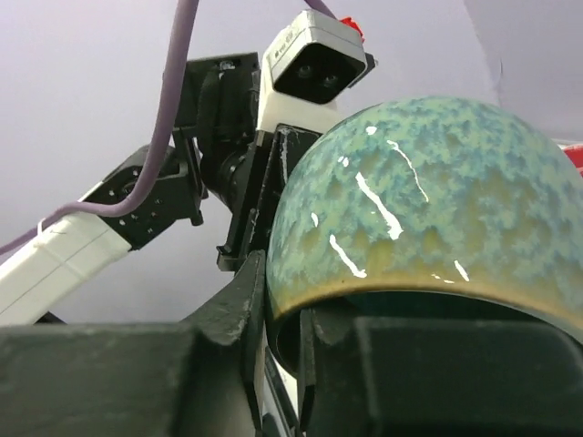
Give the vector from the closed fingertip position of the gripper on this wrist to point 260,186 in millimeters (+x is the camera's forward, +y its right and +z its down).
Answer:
(48, -15, -35)

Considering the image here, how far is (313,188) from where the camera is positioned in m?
0.104

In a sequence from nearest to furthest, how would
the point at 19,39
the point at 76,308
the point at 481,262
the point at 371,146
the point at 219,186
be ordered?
the point at 481,262, the point at 371,146, the point at 219,186, the point at 19,39, the point at 76,308

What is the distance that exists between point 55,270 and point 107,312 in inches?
16.44

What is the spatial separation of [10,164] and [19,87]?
0.375 feet

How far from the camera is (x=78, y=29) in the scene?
1.655 feet

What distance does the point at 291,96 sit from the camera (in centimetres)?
20.6

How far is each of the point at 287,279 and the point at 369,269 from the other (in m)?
0.027

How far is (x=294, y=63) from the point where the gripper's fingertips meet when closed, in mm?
108

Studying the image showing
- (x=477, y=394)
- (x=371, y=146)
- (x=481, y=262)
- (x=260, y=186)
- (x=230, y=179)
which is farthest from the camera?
(x=230, y=179)

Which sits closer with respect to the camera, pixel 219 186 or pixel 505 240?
pixel 505 240

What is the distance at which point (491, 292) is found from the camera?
7.3cm

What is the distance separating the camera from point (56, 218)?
10.90 inches

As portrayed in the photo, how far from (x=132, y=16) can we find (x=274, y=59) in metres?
0.440

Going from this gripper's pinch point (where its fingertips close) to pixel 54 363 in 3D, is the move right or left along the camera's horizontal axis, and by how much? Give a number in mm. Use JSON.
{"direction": "left", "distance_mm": 18}

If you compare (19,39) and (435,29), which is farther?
(435,29)

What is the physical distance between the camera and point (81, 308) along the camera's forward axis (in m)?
0.640

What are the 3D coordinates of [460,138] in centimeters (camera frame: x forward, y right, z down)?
(8.9, 4.2, -1.9)

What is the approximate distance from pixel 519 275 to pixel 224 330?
0.062 metres

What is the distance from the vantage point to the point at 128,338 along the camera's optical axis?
0.108 ft

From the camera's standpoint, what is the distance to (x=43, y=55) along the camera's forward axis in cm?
50.2

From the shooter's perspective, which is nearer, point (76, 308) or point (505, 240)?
point (505, 240)

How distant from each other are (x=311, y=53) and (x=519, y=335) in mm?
178

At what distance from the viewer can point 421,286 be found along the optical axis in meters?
0.076

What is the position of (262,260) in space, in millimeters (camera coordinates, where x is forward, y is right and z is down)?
(133, -11, 16)

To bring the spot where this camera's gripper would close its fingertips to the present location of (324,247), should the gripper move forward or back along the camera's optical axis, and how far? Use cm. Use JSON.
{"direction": "back", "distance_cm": 5.7}

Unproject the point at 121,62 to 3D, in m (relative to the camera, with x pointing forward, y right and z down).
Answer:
(0.533, -0.257, -0.231)
